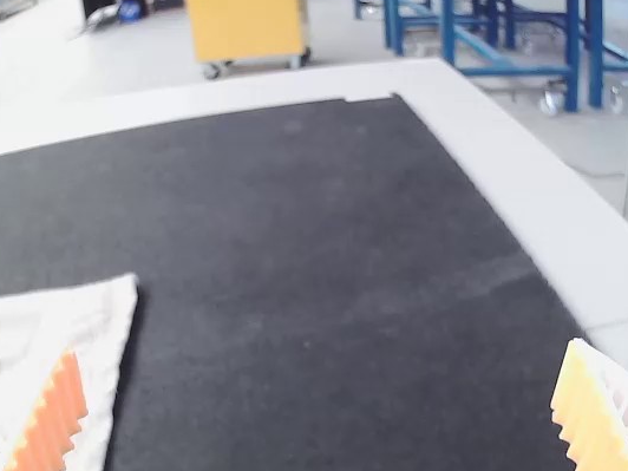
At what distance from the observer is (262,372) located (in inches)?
16.05

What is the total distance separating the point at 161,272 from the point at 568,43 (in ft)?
9.886

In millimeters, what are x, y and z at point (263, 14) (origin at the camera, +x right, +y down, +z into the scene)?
(-290, -1291, 3585)

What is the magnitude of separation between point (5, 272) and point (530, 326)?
0.460 meters

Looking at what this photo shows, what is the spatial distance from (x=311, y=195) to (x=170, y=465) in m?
0.350

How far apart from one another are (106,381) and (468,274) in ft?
0.908

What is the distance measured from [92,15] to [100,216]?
593.7 centimetres

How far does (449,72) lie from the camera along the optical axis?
105.2 centimetres

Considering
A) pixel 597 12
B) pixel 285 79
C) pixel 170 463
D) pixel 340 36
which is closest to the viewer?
pixel 170 463

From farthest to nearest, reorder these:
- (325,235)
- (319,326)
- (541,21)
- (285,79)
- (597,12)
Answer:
(541,21)
(597,12)
(285,79)
(325,235)
(319,326)

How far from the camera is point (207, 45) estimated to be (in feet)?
12.136

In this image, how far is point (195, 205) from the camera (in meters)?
0.637

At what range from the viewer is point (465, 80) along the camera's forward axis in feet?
3.279

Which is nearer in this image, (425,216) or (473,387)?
(473,387)

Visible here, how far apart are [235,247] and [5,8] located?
736.5 cm

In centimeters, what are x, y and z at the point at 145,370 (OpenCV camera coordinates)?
(-11.2, 8.9, 41.6)

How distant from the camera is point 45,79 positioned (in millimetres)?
4321

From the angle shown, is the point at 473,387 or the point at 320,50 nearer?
the point at 473,387

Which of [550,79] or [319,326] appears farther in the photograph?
[550,79]

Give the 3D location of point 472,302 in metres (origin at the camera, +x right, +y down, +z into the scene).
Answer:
(0.114, 0.048, 0.455)

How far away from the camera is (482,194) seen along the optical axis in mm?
611

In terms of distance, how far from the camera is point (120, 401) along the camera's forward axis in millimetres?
388

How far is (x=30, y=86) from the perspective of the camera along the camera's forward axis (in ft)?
13.786
